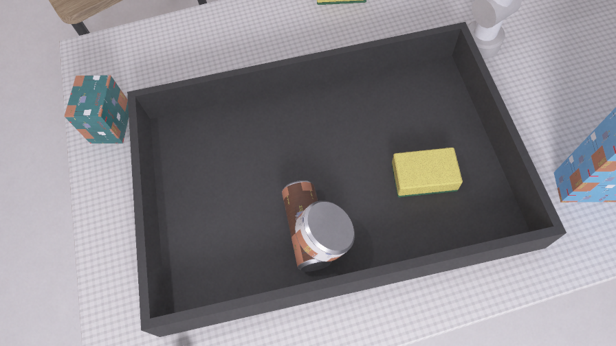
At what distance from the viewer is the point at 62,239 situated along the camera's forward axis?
154.8 cm

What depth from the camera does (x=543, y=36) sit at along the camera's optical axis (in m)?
0.908

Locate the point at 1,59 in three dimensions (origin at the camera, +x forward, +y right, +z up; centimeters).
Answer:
(189.3, -121.8, 45.2)

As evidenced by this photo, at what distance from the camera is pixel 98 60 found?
3.095ft

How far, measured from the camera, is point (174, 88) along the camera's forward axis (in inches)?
31.91

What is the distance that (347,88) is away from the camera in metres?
0.878

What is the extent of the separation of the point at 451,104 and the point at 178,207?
50.9cm

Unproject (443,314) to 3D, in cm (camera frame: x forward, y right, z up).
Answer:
(69.9, 19.8, -20.8)

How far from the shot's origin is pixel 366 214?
769 mm

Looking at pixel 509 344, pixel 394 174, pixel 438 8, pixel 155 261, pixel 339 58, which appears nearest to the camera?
pixel 155 261

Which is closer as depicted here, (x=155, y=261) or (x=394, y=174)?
(x=155, y=261)

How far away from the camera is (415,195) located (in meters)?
0.779

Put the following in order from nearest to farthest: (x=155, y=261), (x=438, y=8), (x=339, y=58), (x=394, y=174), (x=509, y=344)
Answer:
(x=155, y=261)
(x=394, y=174)
(x=339, y=58)
(x=438, y=8)
(x=509, y=344)

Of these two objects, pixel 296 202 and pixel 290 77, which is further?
pixel 290 77

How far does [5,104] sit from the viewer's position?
1.795 meters

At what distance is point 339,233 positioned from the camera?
68.1 cm

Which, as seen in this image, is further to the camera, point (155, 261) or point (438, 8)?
point (438, 8)

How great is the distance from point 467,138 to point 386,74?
0.623 ft

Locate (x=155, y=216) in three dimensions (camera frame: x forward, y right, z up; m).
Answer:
(0.774, -0.248, -0.071)

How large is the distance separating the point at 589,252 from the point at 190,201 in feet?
2.079

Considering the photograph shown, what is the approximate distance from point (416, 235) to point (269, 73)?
1.214ft

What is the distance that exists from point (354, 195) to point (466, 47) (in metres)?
0.326

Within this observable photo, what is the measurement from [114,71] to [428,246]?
67.3 centimetres
